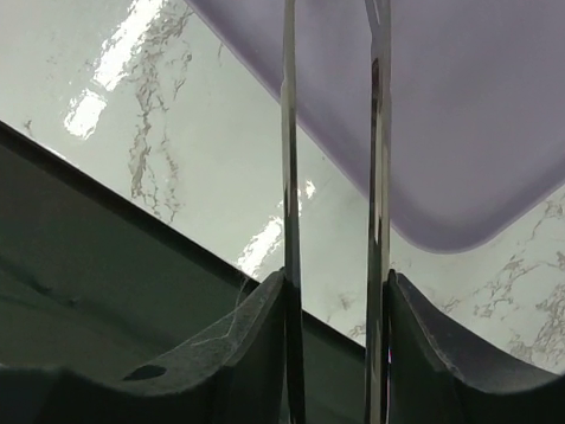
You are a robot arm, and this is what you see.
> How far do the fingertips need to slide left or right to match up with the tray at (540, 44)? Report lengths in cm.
9.3 centimeters right
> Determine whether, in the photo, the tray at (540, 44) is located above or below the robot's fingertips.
above
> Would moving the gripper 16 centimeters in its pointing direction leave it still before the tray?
no
